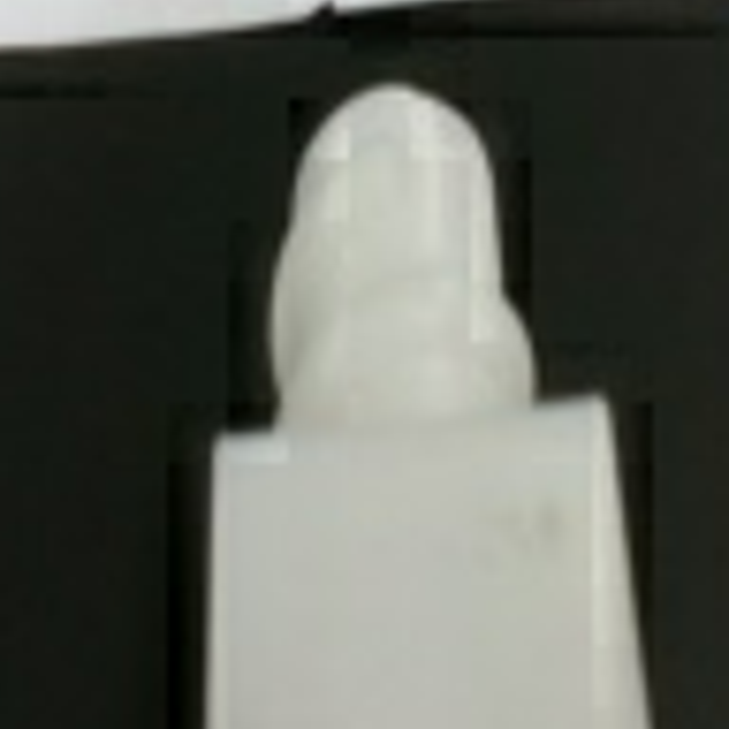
The surface at (87, 125) — depth?
approx. 15.4 cm

Find which of the surface at (178, 193) and the surface at (11, 656) lies farther from the camera.
the surface at (178, 193)

Depth estimate for the surface at (18, 542), please.
approx. 13.3 cm

